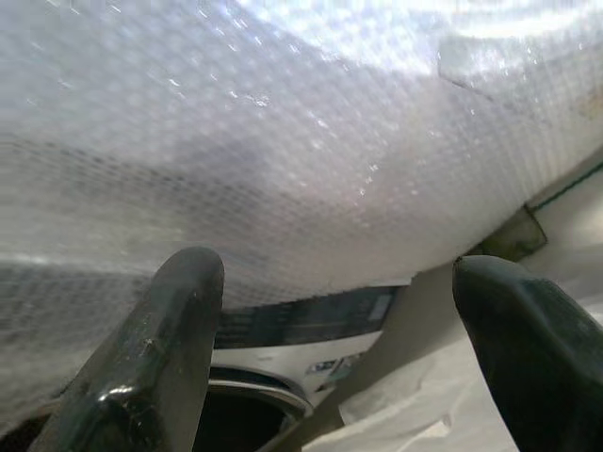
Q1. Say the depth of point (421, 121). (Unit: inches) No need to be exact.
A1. 9 in.

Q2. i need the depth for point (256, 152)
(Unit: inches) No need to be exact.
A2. 8 in.

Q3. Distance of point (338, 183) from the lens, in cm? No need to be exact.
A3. 24 cm.

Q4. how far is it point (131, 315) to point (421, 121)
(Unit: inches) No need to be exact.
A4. 8 in.

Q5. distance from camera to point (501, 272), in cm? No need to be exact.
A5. 8 cm.

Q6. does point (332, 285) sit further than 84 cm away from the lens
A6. No.

